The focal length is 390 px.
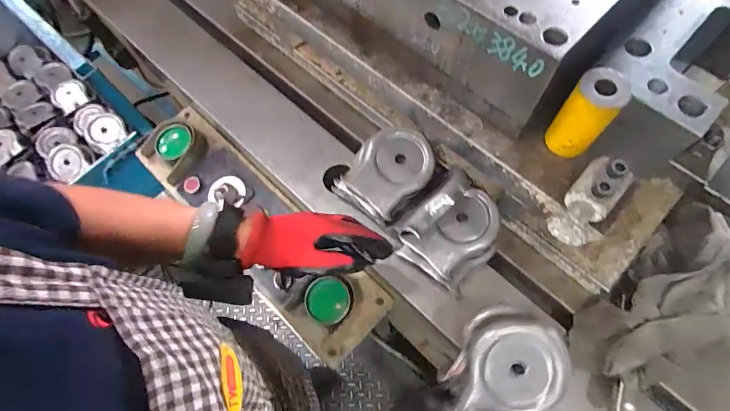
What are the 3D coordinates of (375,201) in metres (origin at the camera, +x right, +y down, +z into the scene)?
(0.014, -0.005, 0.545)

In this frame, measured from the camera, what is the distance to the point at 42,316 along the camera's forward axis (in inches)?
7.80

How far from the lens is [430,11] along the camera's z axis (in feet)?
1.44

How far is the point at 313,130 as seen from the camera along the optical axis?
664mm

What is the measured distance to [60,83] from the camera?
1056 mm

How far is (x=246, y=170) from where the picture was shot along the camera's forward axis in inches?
27.81

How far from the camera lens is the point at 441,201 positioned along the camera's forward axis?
504 mm

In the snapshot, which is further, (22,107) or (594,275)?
(22,107)

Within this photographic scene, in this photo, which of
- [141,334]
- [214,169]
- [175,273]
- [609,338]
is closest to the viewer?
[141,334]

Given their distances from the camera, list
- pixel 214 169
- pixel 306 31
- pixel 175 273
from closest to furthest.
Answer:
pixel 175 273
pixel 306 31
pixel 214 169

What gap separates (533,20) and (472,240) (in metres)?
0.26

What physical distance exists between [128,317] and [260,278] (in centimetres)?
40.7

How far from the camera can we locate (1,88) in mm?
1056

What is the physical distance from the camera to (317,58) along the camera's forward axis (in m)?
0.66

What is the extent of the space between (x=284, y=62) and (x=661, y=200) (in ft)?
2.07

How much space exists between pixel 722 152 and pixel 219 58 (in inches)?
32.62

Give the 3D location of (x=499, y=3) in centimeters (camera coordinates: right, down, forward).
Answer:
(13.2, -19.9, 38.8)

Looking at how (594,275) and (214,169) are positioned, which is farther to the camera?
(214,169)

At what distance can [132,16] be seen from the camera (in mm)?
780

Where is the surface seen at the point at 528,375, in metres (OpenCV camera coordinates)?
(0.171, 0.178, 0.413)

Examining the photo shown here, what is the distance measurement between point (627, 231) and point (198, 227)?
533 mm

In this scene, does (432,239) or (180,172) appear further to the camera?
(180,172)

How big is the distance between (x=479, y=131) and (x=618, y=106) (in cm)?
14.9
